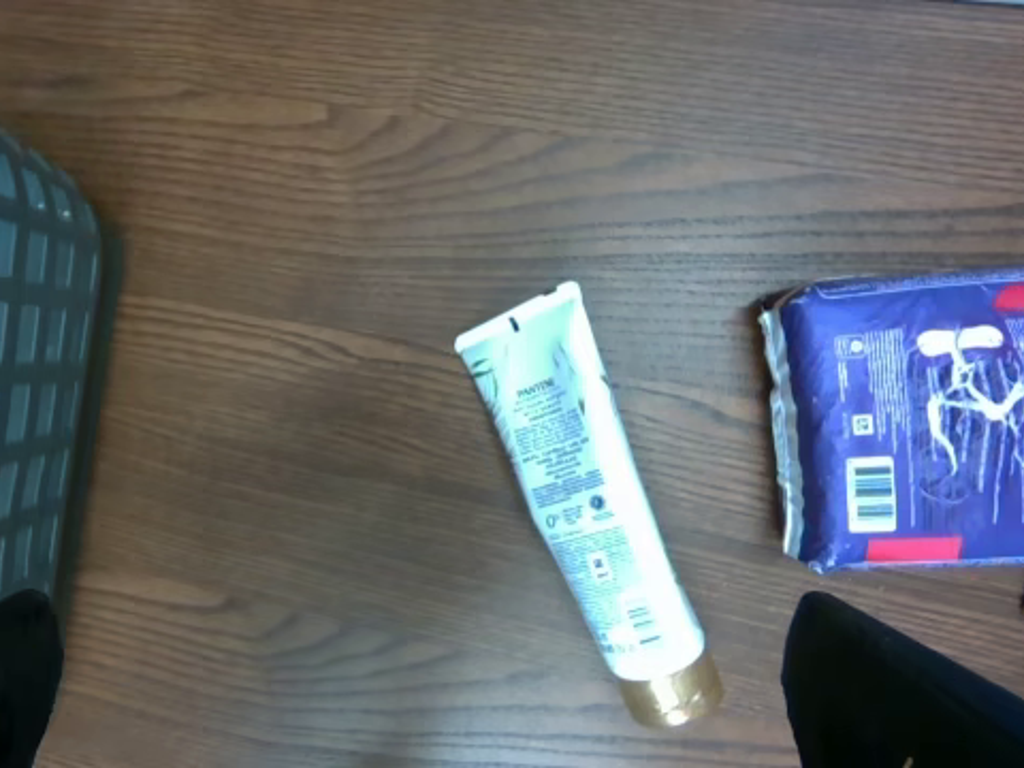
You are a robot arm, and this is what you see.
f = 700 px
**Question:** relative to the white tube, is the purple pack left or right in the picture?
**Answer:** Right

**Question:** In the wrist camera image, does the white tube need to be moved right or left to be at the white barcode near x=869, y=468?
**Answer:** Right

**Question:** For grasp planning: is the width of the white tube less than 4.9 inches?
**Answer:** Yes

